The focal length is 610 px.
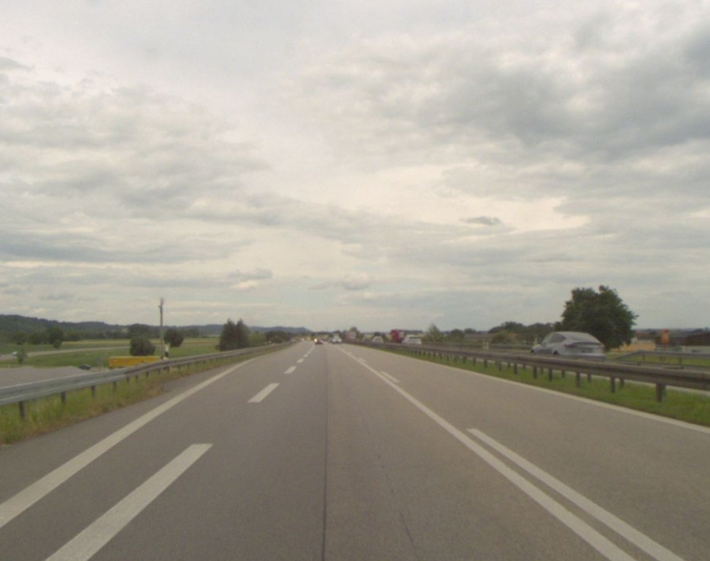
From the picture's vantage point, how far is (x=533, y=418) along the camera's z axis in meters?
11.3

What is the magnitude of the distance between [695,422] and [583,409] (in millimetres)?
2506

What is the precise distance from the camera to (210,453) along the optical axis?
28.1ft

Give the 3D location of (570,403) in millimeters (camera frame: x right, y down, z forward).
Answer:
(4604, 2668, 13267)

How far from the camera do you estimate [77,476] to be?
7.23m

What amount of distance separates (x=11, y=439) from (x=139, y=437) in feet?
6.40

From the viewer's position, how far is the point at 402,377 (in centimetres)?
2191

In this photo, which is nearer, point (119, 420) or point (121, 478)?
point (121, 478)

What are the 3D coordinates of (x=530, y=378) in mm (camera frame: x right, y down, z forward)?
(5727, 3260, 20383)

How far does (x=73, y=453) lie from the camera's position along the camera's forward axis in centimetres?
857

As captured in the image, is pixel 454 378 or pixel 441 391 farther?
pixel 454 378

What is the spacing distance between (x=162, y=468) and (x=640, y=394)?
11.5m

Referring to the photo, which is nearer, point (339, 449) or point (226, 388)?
point (339, 449)

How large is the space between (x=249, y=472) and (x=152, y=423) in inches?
203

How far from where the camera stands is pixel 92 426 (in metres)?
11.4

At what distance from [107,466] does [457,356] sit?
2516cm

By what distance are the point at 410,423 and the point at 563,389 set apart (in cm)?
644

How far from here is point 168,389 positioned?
19842 mm

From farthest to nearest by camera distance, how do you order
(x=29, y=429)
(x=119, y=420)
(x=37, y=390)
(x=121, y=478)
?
(x=119, y=420), (x=37, y=390), (x=29, y=429), (x=121, y=478)

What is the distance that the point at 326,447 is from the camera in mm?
8931

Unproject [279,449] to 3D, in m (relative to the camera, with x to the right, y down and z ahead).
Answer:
(-1.13, 2.49, 8.82)

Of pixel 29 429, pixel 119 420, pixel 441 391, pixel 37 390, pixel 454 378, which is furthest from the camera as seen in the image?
pixel 454 378

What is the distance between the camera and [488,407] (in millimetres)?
13040
